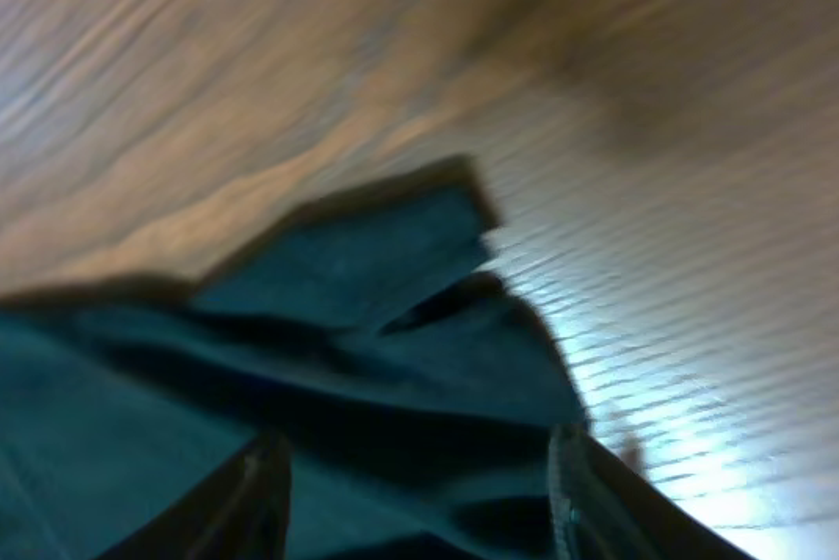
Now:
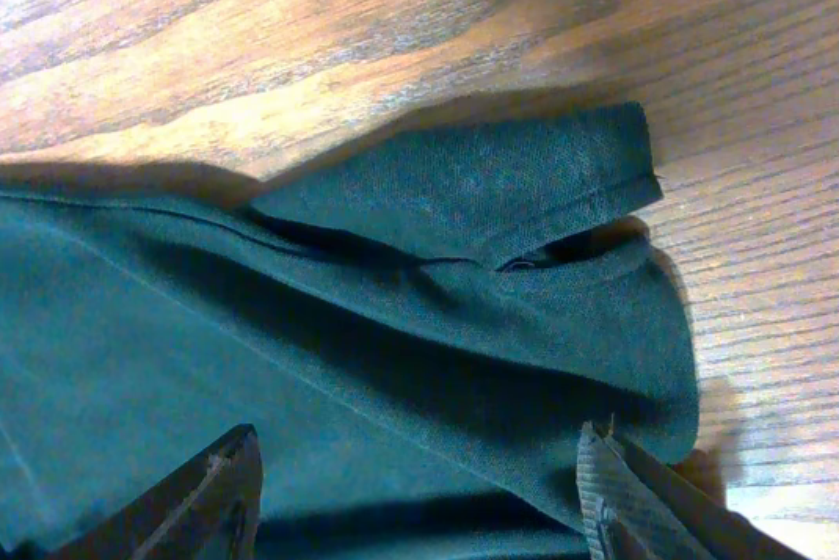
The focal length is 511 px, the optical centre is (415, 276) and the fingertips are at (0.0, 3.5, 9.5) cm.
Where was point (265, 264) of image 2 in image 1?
[205, 351]
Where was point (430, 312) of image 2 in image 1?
[338, 375]
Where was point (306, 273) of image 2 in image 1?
[238, 355]
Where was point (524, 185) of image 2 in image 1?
[382, 261]
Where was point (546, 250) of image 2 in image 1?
[416, 311]
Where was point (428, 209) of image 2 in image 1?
[316, 290]
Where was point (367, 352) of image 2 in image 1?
[297, 416]
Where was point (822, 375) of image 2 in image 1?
[695, 391]
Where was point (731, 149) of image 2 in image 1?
[556, 204]
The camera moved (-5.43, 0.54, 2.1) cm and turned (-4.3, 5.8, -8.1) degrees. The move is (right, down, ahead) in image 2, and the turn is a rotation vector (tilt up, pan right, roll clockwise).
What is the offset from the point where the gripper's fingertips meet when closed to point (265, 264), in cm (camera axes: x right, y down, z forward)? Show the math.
In image 1: (205, 351)
Lens distortion: small
Without the rotation = (205, 351) rotated by (4.3, -5.8, 8.1) degrees = (137, 280)
Shift in x = 137 − 265 = -128 px
Pixels from centre = 137 − 415 = -278 px
Depth = (focal length × move right − pixels from centre × move ahead) ÷ shift = (511 × (-5.43) − (-278) × 2.1) ÷ (-128) = (-2774.73 − (-583.8)) ÷ (-128) = -2190.93 ÷ (-128) = 17.1 cm
Right of the camera = (x − centre x) × depth ÷ focal length = (265 − 415) × 17.1 ÷ 511 = -5.0 cm
Down from the camera = (y − centre y) × depth ÷ focal length = (264 − 276) × 17.1 ÷ 511 = -0.4 cm
From the fingertips = (right, down, depth) − fingertips = (-5.0, -0.4, 17.1) − (0.0, 3.5, 9.5) = (-5.0, -3.9, 7.6) cm
Between the fingers? no
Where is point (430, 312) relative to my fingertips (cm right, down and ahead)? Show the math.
In image 1: (338, 375)
Lens distortion: small
Without the rotation = (338, 375) rotated by (4.3, -5.8, 8.1) degrees = (275, 322)
Shift in x = 275 − 430 = -155 px
Pixels from centre = 275 − 415 = -140 px
Depth = (focal length × move right − pixels from centre × move ahead) ÷ shift = (511 × (-5.43) − (-140) × 2.1) ÷ (-155) = (-2774.73 − (-294)) ÷ (-155) = -2480.73 ÷ (-155) = 16.0 cm
Right of the camera = (x − centre x) × depth ÷ focal length = (430 − 415) × 16.0 ÷ 511 = 0.5 cm
Down from the camera = (y − centre y) × depth ÷ focal length = (312 − 276) × 16.0 ÷ 511 = 1.1 cm
From the fingertips = (right, down, depth) − fingertips = (0.5, 1.1, 16.0) − (0.0, 3.5, 9.5) = (0.5, -2.4, 6.5) cm
Between the fingers? no
